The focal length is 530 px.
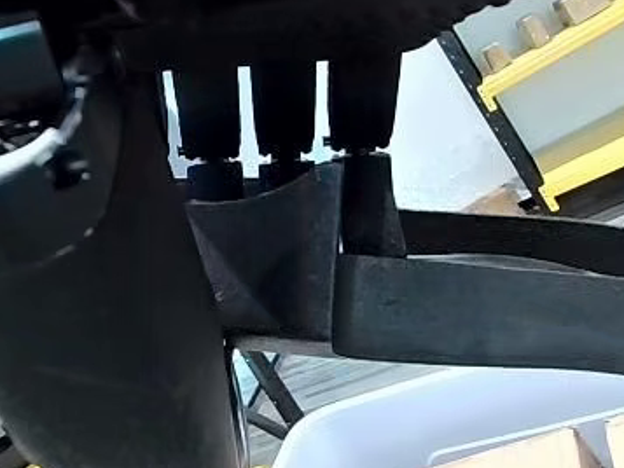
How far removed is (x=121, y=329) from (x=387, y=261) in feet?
0.14

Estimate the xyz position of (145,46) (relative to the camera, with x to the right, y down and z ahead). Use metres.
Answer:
(-0.019, -0.022, 0.059)

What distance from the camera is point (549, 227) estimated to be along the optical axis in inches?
5.29

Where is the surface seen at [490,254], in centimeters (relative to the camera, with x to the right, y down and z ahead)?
(4.0, 0.4, 13.0)

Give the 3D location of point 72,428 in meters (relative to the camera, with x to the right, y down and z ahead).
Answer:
(-0.031, 0.025, 0.066)

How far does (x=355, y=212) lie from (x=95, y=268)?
0.157 feet

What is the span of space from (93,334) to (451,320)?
0.06 metres

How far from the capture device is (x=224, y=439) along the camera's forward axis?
8.1 centimetres

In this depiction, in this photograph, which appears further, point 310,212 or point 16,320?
point 310,212

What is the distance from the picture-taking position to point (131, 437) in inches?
2.77

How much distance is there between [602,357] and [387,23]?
0.06m

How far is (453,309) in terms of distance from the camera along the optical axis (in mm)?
88

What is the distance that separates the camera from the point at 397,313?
0.09 meters

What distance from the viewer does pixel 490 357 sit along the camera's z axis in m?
0.09

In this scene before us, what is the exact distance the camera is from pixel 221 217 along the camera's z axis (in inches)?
3.33

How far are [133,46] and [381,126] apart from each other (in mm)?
47

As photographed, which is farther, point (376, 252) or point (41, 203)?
point (376, 252)

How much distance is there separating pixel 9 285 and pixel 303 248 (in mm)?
45

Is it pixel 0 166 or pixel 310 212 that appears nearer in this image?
pixel 0 166

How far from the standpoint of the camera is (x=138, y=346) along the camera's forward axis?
0.06 metres

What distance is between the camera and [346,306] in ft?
0.28
